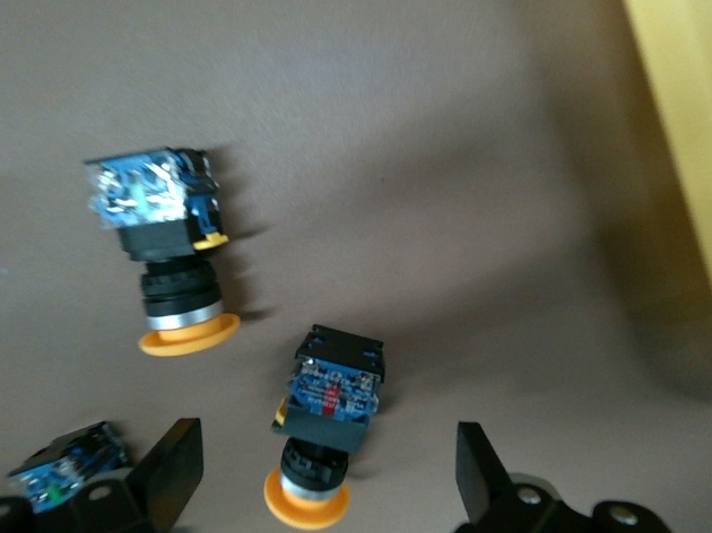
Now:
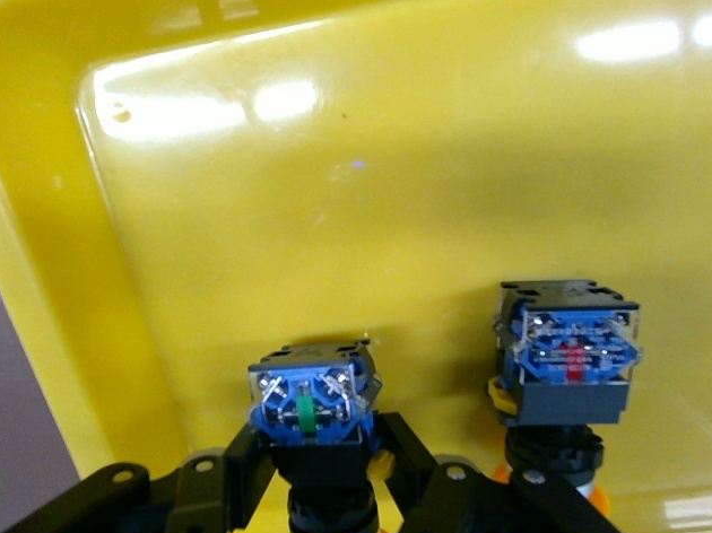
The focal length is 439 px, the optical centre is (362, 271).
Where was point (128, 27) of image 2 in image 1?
out of view
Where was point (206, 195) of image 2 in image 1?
out of view
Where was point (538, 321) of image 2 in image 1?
moved
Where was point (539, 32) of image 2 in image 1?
out of view
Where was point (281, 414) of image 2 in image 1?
moved
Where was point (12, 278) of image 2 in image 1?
out of view
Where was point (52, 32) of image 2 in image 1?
out of view
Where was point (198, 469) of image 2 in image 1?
on the gripper
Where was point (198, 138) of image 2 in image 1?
out of view
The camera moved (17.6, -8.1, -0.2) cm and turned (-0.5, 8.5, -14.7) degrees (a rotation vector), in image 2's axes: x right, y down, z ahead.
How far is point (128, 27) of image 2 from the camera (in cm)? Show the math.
Match in image 1: out of view, so can't triangulate
Estimated depth ≈ 12.4 cm
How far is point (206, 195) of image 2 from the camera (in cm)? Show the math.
Match in image 1: out of view, so can't triangulate
Estimated depth ≈ 14.6 cm
